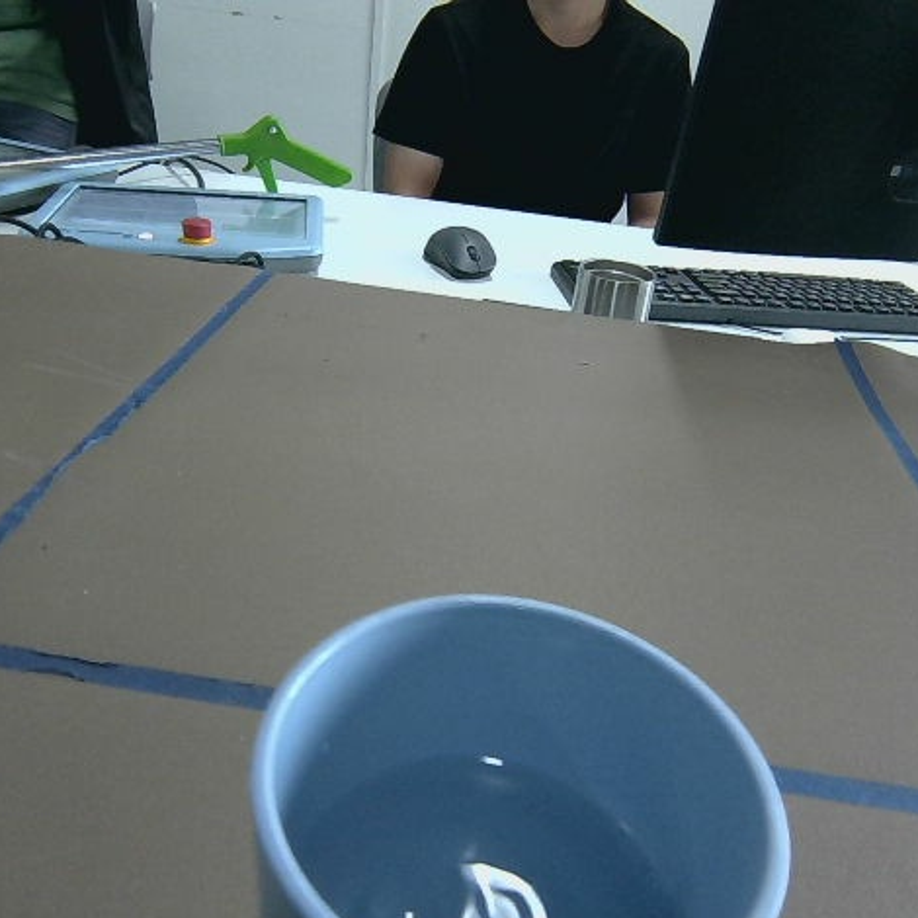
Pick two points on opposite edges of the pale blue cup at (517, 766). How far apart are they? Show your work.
Physical span ≈ 8.0 cm
Edge pixels: (252, 766), (768, 766)
Span in the image = 768 - 252 = 516 px
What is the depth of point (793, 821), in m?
0.26
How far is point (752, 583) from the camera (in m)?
0.37
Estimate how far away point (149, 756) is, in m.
0.26
